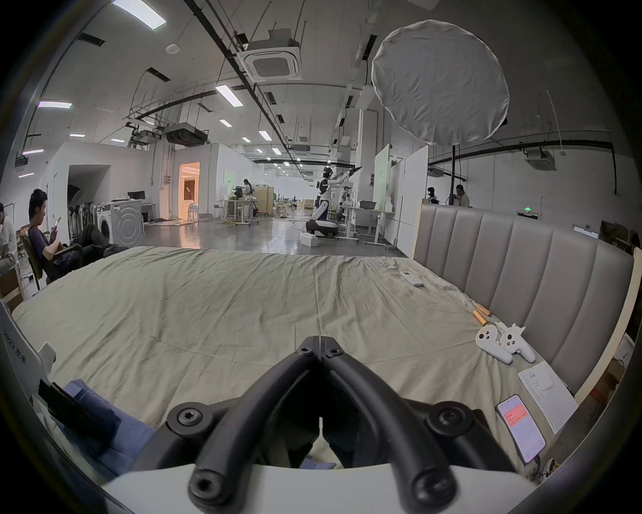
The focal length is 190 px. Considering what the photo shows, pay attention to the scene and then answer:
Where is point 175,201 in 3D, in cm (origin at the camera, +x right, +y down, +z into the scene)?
(-567.3, -218.2, 578.8)

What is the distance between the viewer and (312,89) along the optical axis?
4758 mm

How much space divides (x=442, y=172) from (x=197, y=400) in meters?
10.255

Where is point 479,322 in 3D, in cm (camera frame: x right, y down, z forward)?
(50.7, 20.9, 44.4)

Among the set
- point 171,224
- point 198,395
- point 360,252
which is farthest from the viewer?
point 171,224

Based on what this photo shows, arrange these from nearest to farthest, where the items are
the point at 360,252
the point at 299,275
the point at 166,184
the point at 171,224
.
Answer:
the point at 299,275 → the point at 360,252 → the point at 171,224 → the point at 166,184

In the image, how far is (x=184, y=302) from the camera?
0.465 m

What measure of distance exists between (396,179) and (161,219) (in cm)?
776.1

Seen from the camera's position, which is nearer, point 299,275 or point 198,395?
point 198,395

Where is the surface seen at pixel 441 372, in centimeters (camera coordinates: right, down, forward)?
(24.8, 23.9, 29.3)

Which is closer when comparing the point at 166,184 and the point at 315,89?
the point at 315,89

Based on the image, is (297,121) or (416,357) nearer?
(416,357)

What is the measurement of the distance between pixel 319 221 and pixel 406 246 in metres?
1.937

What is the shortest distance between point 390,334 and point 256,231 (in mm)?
4586

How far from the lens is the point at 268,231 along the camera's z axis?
4.572 meters

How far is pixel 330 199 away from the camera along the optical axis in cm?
415.8

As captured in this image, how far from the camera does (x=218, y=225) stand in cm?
512.3

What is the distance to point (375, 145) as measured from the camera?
5.295 m

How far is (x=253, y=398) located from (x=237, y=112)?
808.3cm

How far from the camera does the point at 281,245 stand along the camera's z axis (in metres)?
3.398

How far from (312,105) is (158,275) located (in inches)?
299.58

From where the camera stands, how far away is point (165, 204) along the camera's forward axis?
17.993ft

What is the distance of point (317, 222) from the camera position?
4.075m
